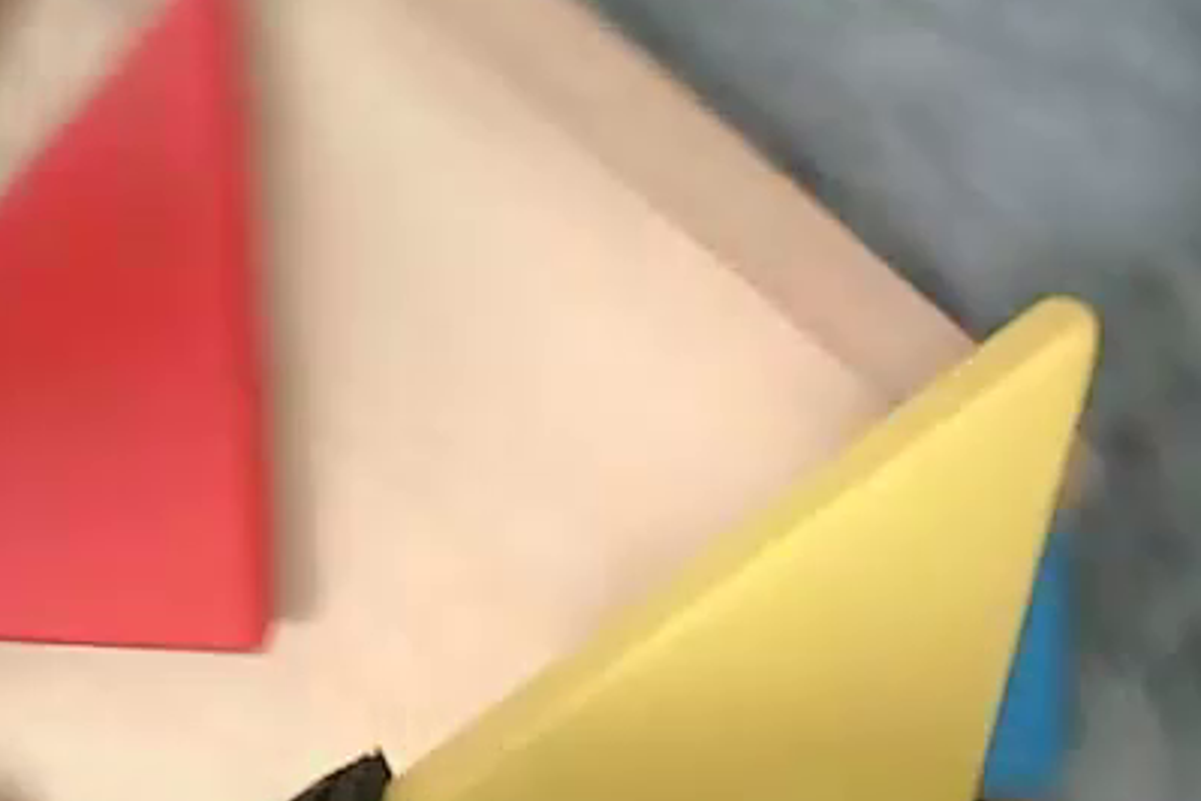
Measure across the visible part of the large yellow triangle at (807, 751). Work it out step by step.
Actual size ~ 4.0 cm
Endpoints: (537, 675), (977, 800)
Apparent size = sqrt((977 - 537)**2 + (800 - 675)**2) = 457 px
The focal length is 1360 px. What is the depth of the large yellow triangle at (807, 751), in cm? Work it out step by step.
Depth = focal length * actual size / apparent size = 1360 * 4.0 / 457 = 11.9 cm
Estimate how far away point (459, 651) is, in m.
0.154
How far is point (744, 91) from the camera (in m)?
0.138
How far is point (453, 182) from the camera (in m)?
0.133
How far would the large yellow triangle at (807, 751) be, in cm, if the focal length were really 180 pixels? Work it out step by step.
Depth = focal length * actual size / apparent size = 180 * 4.0 / 457 = 1.6 cm
